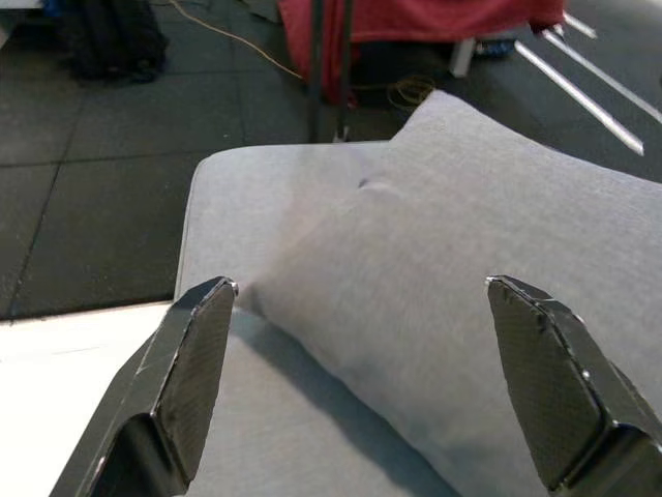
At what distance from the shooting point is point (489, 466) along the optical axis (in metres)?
0.23

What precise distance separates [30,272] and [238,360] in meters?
0.69

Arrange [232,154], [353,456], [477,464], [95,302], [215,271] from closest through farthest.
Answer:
[477,464], [353,456], [215,271], [232,154], [95,302]

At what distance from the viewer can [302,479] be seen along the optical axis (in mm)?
283

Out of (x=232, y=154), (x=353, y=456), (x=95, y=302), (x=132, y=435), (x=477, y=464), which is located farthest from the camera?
(x=95, y=302)

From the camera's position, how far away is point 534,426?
0.286 feet

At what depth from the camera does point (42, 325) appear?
745mm

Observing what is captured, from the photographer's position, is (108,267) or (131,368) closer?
(131,368)

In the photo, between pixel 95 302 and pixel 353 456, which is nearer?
pixel 353 456

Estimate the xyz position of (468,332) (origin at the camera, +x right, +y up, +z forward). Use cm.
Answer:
(7.8, -5.0, 24.6)

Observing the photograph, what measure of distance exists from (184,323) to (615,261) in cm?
28.0

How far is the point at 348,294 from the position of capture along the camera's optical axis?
0.29 m

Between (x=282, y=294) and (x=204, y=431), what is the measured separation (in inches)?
9.35

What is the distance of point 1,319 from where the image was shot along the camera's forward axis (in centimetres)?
74.7

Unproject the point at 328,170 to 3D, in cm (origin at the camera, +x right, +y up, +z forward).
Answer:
(-0.8, 9.6, 53.3)

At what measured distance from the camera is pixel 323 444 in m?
0.30

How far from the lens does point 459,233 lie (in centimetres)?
28.3

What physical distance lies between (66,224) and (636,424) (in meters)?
1.03

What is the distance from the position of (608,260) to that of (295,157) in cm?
38.2

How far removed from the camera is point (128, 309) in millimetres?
779

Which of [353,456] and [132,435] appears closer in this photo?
[132,435]

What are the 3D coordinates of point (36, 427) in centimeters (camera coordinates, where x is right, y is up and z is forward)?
(-44.5, -26.9, 62.7)
